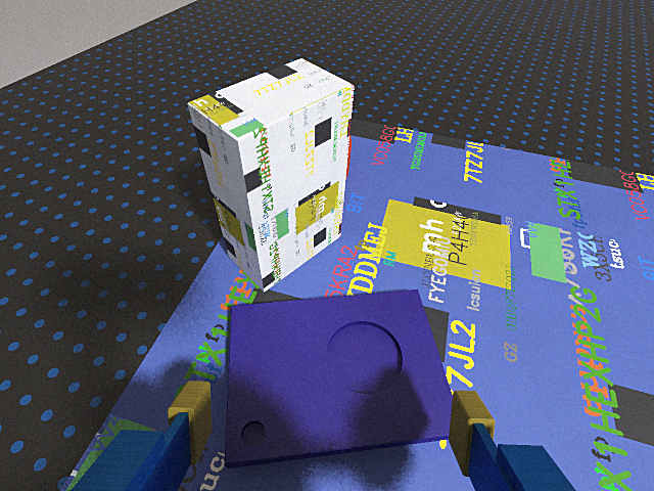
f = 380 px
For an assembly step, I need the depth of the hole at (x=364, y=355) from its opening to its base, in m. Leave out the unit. 0.004
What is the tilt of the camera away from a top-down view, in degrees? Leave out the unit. 40
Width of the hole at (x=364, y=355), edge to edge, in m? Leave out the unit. 0.040
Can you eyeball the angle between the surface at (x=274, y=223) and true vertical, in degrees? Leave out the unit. 0
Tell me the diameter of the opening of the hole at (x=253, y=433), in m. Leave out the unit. 0.011
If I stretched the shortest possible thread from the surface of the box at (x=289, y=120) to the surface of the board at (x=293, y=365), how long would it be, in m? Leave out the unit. 0.013
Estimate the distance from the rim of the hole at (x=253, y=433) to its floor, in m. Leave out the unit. 0.004
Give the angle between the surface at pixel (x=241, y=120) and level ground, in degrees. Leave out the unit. 0
